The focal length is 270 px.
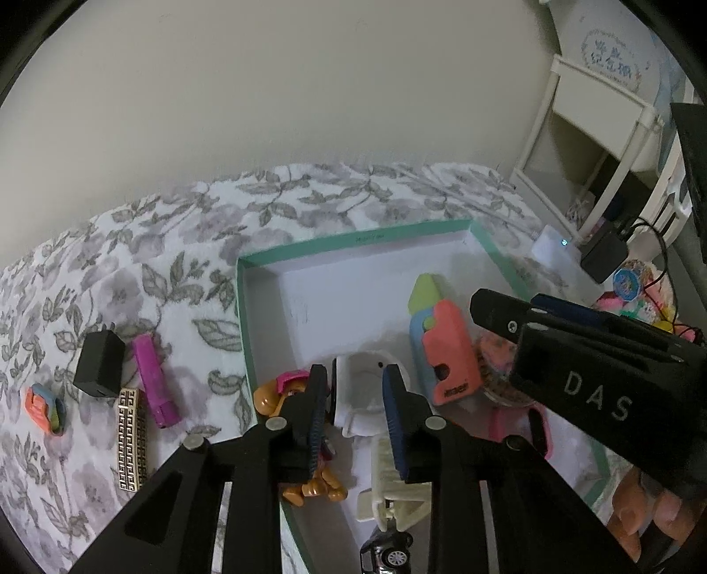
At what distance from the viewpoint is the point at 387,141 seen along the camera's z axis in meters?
0.346

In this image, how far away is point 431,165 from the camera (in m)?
0.370

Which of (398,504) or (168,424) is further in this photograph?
(168,424)

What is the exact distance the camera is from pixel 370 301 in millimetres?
216

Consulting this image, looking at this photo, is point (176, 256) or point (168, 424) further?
point (176, 256)

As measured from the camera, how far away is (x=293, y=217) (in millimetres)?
270

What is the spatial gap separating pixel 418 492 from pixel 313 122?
394 mm

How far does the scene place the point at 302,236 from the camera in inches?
10.01

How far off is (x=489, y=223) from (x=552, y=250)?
8.9 centimetres

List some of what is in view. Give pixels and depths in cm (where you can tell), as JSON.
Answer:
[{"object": "black cube", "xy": [97, 364]}, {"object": "white shelf", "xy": [592, 132]}, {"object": "magenta tube", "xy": [154, 379], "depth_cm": 15.6}, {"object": "toy car", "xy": [386, 551]}, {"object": "teal-rimmed white box", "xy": [354, 238], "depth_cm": 22.4}, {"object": "white watch", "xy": [362, 398]}]

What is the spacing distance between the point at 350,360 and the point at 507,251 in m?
0.233

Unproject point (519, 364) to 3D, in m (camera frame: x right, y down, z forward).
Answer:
(0.048, 0.017, 0.066)

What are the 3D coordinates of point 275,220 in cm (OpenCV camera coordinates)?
(-8.0, -8.6, 26.5)

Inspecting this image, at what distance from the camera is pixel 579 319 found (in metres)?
0.108

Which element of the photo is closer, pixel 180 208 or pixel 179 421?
pixel 179 421

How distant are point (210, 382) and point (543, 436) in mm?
244

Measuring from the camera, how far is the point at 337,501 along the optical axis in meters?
0.133

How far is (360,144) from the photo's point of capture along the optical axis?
342mm
